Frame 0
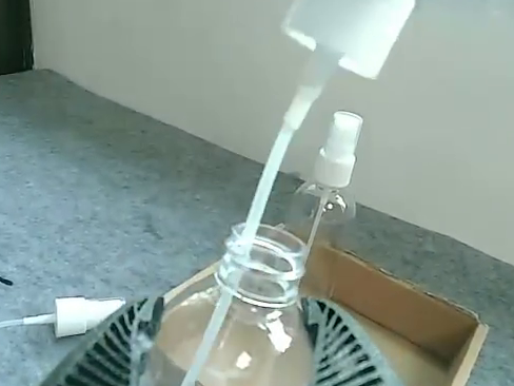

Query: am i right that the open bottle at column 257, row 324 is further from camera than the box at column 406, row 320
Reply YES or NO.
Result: NO.
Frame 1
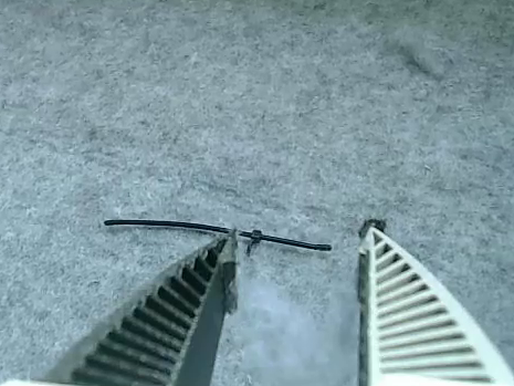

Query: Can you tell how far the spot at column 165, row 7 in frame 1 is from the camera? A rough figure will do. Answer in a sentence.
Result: The depth of the spot at column 165, row 7 in frame 1 is 321 millimeters.
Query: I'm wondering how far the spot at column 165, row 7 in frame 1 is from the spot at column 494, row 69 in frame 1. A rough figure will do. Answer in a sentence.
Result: The spot at column 165, row 7 in frame 1 lies at a distance from the spot at column 494, row 69 in frame 1 of about 201 millimeters.
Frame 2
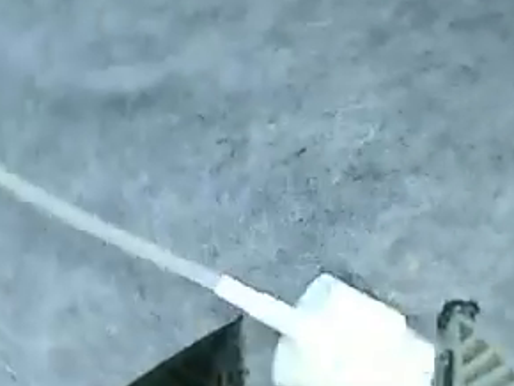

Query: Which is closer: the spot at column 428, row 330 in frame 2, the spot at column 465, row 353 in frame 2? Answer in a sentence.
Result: Checking the spot at column 428, row 330 in frame 2 against the spot at column 465, row 353 in frame 2, the one with less depth is the spot at column 465, row 353 in frame 2.
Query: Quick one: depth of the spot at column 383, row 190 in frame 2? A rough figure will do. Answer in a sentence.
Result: The camera sees the spot at column 383, row 190 in frame 2 at a depth of 149 millimeters.
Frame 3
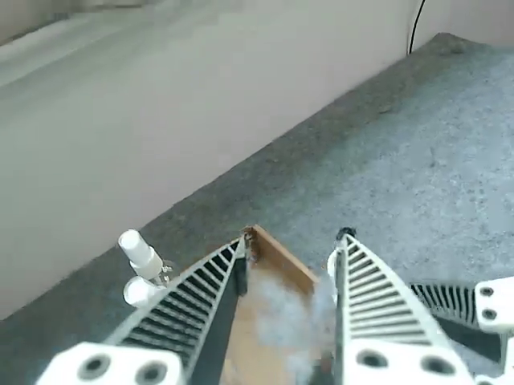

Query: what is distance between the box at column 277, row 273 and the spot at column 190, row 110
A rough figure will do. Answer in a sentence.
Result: distance from the box at column 277, row 273 to the spot at column 190, row 110 is roughly 244 millimeters
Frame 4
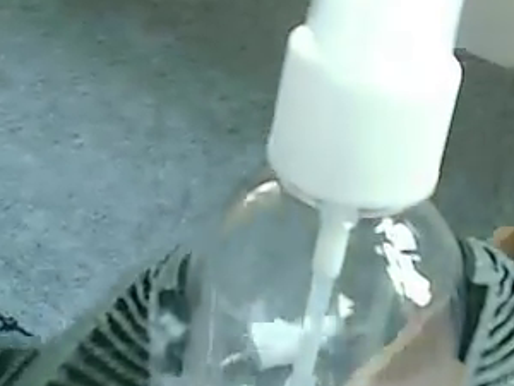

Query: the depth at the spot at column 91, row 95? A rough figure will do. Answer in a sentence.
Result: The range from the camera to the spot at column 91, row 95 is 471 millimeters.
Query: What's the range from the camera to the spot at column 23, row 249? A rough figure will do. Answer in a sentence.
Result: The camera sees the spot at column 23, row 249 at a depth of 388 millimeters.
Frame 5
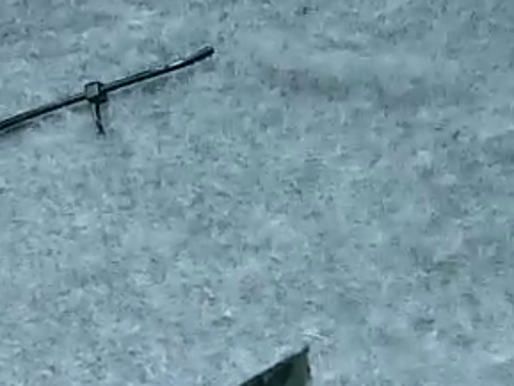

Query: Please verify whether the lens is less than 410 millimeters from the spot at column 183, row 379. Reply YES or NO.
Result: YES.
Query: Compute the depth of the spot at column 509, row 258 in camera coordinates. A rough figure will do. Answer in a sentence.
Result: The spot at column 509, row 258 has a depth from the camera of 199 millimeters.
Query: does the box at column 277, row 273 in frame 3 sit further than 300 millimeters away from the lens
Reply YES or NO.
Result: YES.
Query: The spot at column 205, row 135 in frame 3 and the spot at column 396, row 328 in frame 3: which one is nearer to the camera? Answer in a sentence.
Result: Comparing how far the spot at column 205, row 135 in frame 3 and the spot at column 396, row 328 in frame 3 are from the camera, the nearer is the spot at column 396, row 328 in frame 3.
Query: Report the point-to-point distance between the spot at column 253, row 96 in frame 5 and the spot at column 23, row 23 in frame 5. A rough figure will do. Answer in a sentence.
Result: The spot at column 253, row 96 in frame 5 and the spot at column 23, row 23 in frame 5 are 66 millimeters apart.
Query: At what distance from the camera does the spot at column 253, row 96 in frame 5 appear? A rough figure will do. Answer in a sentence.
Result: The distance between the lens and the spot at column 253, row 96 in frame 5 is 212 millimeters.
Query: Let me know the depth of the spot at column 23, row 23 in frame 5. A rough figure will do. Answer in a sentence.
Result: Looking through the camera, the spot at column 23, row 23 in frame 5 is about 227 millimeters away.
